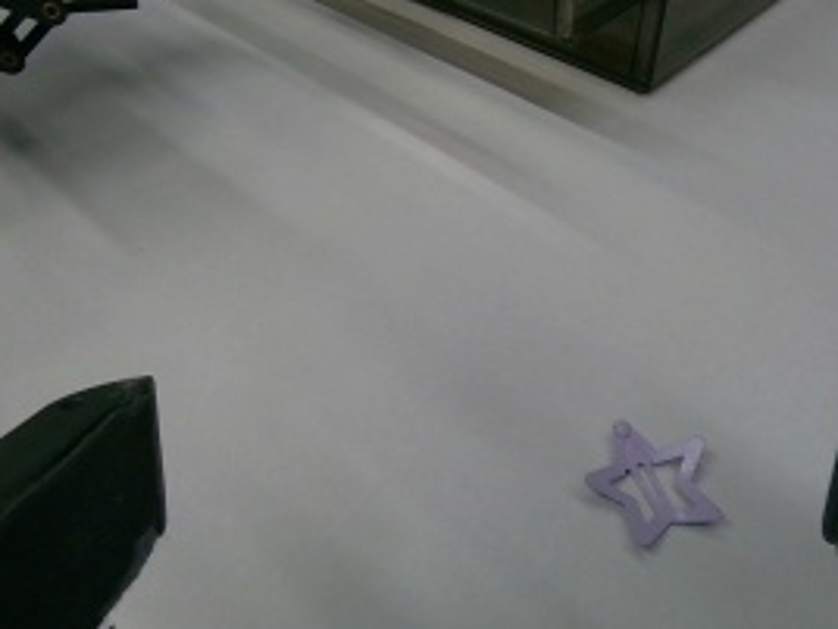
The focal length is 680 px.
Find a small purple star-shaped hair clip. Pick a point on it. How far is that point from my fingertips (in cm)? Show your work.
Where the fingertips would meet: at (478, 386), depth: about 11.2 cm
Small purple star-shaped hair clip: at (639, 458), depth: about 15.5 cm
Ahead = object depth - fingertip depth = 15.5 - 11.2 = 4.3 cm
Right of the fingertips: about 4.0 cm
Down from the fingertips: about 1.9 cm
Straight-line distance = sqrt(ahead^2 + right^2 + down^2) = sqrt(4.3^2 + 4.0^2 + 1.9^2) = 6.2 cm
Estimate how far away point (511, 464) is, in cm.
15.7
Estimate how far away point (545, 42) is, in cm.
26.2
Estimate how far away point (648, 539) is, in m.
0.143
